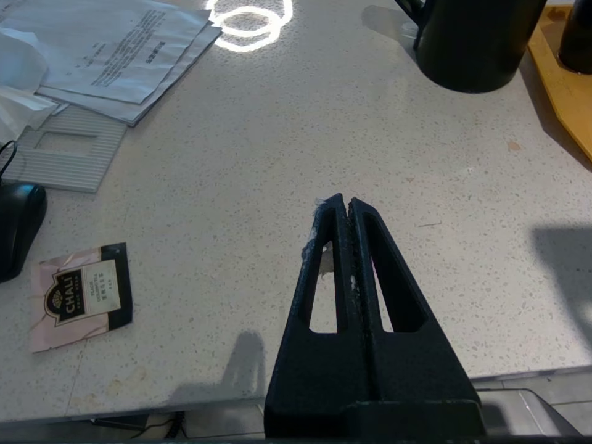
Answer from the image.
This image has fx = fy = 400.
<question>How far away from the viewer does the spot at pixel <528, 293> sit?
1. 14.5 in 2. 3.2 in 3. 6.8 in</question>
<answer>1.</answer>
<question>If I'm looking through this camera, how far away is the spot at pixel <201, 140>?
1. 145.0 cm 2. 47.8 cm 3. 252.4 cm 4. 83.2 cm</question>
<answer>2.</answer>
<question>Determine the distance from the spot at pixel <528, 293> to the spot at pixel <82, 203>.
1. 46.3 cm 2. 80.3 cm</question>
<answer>1.</answer>
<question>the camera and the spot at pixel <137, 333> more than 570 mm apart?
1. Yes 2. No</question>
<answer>2.</answer>
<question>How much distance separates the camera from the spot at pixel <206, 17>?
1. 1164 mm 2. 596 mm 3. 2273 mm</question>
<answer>2.</answer>
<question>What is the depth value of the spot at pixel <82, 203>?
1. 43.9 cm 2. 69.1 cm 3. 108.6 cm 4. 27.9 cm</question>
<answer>1.</answer>
